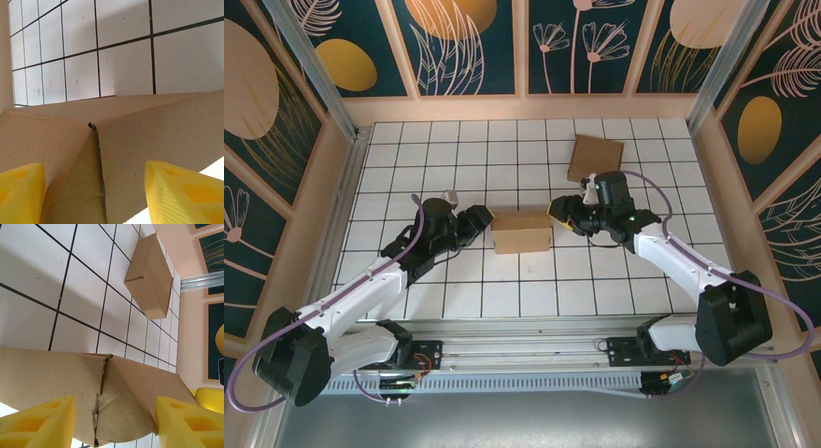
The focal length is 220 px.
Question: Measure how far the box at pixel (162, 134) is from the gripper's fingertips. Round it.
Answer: Approx. 5 centimeters.

